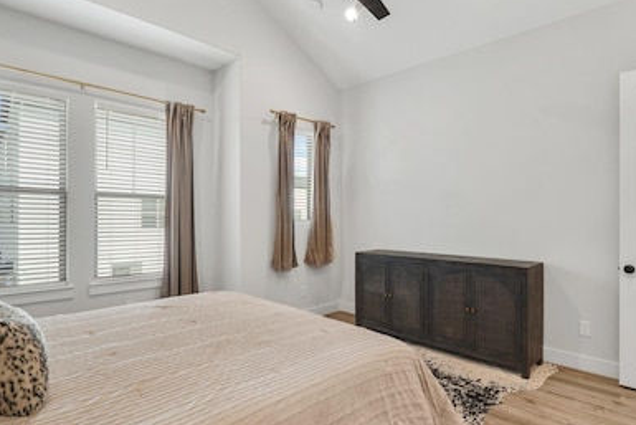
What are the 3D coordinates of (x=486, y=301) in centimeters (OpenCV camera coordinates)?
(134, 71, 303)

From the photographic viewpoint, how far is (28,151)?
3048 millimetres

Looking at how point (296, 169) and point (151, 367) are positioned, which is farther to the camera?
point (296, 169)

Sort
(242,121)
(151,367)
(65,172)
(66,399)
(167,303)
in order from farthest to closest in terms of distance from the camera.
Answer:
(242,121), (65,172), (167,303), (151,367), (66,399)

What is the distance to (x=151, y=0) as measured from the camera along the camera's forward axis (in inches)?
124

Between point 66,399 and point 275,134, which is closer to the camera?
point 66,399

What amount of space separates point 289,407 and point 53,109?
315cm

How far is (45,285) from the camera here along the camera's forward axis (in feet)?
10.2

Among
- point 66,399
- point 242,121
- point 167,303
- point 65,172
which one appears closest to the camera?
point 66,399

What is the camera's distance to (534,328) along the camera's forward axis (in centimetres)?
296

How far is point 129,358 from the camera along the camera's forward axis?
1601mm

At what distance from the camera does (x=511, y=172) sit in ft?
11.0

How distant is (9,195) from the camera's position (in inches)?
117

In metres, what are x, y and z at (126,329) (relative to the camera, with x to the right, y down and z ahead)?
(-0.95, 0.59, 1.96)

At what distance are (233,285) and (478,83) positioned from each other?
10.0ft

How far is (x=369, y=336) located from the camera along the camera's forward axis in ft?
5.94

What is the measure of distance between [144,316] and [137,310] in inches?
6.8

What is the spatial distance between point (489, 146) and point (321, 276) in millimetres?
2363

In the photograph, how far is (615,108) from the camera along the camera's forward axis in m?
2.80

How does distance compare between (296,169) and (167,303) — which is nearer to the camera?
(167,303)

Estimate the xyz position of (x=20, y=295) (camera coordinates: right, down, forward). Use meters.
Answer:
(-2.25, 0.63, 3.00)

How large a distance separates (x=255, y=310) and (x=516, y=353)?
1.99m

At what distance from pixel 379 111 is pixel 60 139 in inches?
123
